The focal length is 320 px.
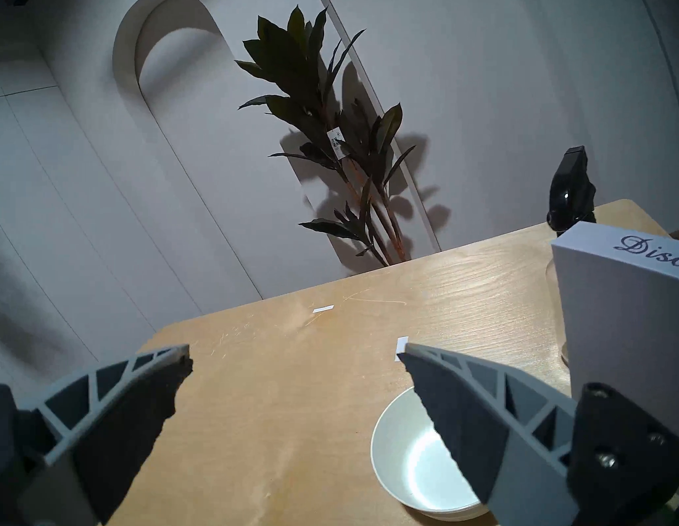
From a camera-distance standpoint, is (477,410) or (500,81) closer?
(477,410)

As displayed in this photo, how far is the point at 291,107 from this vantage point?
1262mm

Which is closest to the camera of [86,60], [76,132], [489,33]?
[489,33]

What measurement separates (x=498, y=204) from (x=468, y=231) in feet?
0.674

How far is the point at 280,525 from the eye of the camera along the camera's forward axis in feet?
0.868

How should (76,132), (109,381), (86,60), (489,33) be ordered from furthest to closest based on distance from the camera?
1. (76,132)
2. (86,60)
3. (489,33)
4. (109,381)

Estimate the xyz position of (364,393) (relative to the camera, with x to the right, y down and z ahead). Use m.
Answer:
(0.031, 0.153, 0.375)

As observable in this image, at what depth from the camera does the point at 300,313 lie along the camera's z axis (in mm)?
636

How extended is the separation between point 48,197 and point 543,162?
8.666ft

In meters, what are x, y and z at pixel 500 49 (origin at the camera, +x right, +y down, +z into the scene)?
(0.736, -0.946, 1.322)

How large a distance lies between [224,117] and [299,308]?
1.584m

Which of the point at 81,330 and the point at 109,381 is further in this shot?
the point at 81,330

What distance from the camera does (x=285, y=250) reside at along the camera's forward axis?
2.110 meters

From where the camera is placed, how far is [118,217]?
6.251 feet

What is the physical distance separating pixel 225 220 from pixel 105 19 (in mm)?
1429

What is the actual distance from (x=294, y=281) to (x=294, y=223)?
0.445 metres

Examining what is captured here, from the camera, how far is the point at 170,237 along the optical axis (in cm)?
207.5

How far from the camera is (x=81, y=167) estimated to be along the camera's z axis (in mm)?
1730

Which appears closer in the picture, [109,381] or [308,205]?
[109,381]

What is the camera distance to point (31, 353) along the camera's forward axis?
1.239 metres

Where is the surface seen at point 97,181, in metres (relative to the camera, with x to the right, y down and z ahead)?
(-1.563, -0.535, 1.820)

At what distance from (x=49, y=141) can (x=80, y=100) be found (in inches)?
14.03

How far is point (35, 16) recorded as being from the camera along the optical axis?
1.447 m
